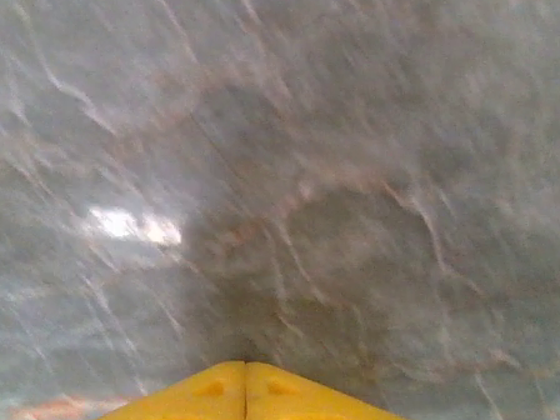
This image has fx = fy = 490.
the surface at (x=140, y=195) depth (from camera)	3 in
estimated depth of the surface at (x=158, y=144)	3 in
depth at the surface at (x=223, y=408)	3 in
